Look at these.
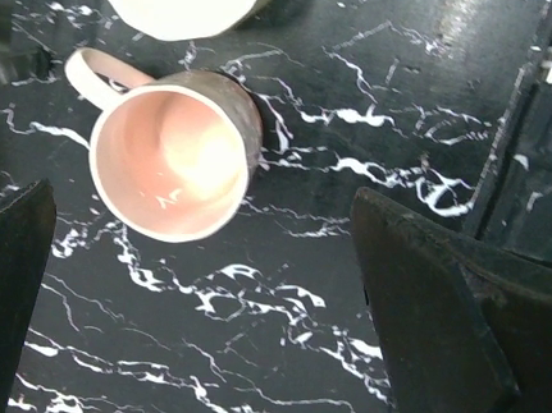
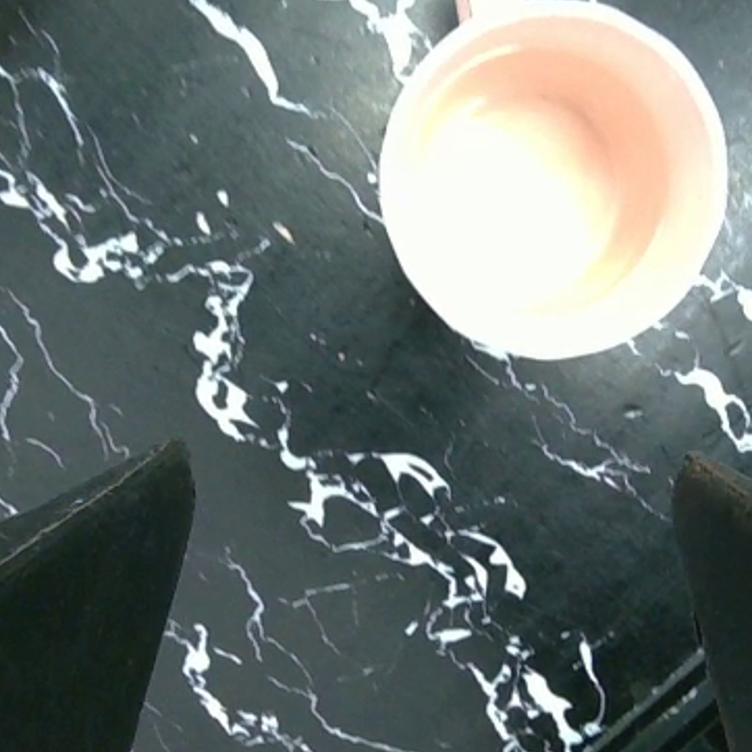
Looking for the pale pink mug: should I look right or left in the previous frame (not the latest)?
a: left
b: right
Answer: a
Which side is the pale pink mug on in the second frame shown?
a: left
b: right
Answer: b
